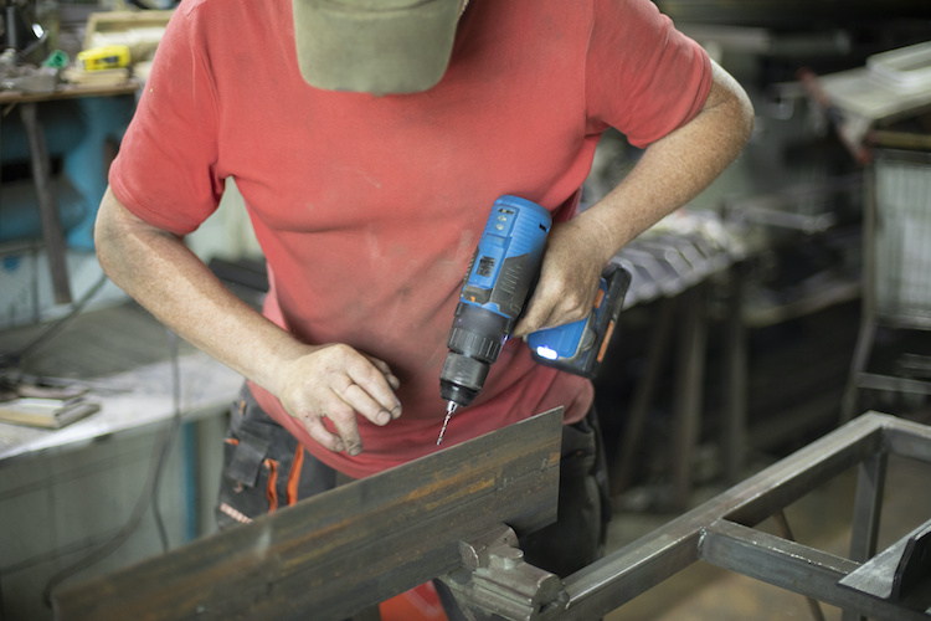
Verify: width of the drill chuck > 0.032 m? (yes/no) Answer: Yes.
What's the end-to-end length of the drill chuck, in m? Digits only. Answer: 0.09
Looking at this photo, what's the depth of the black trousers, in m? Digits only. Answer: 1.53
